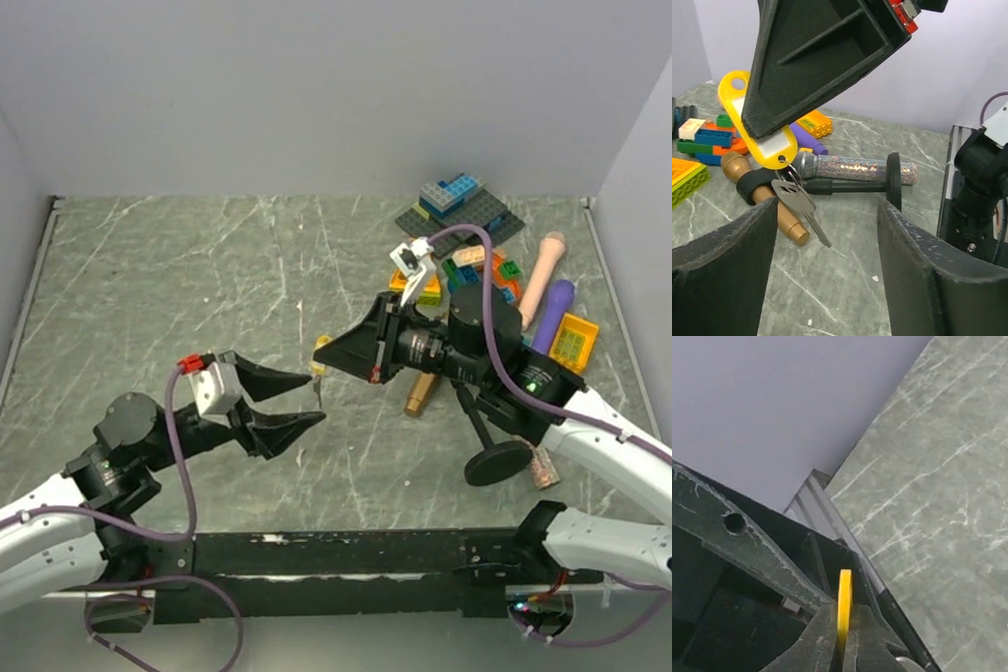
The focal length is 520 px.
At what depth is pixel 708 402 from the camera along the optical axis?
69.8 cm

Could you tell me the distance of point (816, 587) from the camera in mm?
192

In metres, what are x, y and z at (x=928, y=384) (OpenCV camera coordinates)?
(0.115, -0.153, 0.677)

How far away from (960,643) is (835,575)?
30.4 centimetres

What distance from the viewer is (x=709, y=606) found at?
0.22 meters

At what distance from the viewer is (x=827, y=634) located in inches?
4.39

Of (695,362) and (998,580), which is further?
(695,362)

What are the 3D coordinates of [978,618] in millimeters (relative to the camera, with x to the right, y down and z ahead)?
(132, 109, 480)

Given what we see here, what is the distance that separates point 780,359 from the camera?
701 millimetres

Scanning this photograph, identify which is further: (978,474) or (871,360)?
(871,360)

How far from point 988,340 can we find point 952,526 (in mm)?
234

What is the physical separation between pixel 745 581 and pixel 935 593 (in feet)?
1.13

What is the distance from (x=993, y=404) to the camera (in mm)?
575

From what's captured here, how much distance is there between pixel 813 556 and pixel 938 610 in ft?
1.09

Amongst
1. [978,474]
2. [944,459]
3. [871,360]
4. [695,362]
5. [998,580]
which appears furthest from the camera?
[871,360]

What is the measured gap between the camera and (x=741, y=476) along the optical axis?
2.528 ft

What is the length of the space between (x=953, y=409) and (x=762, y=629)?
46.1 centimetres

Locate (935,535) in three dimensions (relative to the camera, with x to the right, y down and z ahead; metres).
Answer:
(0.106, 0.035, 0.567)

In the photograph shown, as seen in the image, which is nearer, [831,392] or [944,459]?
[944,459]

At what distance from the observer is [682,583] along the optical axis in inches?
8.57

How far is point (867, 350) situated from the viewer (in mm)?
737

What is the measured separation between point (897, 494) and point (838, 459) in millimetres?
194

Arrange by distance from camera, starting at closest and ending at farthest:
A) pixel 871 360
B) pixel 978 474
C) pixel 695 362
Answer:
pixel 978 474
pixel 695 362
pixel 871 360
